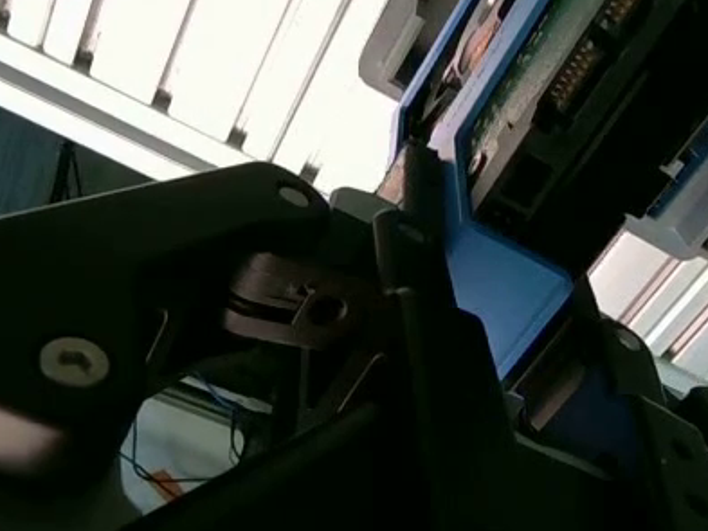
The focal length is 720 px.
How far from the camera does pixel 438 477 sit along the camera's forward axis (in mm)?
70

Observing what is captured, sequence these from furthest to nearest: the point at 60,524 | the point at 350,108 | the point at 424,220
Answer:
the point at 350,108 > the point at 424,220 > the point at 60,524

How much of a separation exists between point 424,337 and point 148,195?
0.042 metres

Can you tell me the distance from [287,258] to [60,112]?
0.304 meters

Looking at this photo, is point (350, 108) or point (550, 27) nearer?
point (550, 27)

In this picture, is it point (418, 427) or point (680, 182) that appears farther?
point (680, 182)

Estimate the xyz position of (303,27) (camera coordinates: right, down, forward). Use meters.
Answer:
(-0.023, -0.111, 0.337)

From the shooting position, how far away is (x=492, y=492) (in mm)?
72

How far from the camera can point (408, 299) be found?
0.096 meters

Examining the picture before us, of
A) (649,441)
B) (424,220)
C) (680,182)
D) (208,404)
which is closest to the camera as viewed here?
(649,441)

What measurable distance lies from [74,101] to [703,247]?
0.322 meters

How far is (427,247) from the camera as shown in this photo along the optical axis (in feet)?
0.370

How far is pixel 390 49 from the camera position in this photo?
0.324 metres

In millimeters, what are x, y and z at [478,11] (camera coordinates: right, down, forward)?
(38, -77, 215)

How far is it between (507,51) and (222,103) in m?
0.234

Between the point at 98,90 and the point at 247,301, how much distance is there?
0.959 feet

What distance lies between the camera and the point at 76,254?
85 mm

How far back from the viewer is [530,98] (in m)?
0.126

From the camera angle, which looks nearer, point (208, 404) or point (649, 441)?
point (649, 441)

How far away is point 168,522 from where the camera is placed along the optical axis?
6.4 centimetres

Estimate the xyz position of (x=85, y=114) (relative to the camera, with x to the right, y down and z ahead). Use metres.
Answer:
(-0.133, -0.075, 0.370)

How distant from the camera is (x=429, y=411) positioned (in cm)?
7.8

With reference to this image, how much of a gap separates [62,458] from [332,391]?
4.4 centimetres
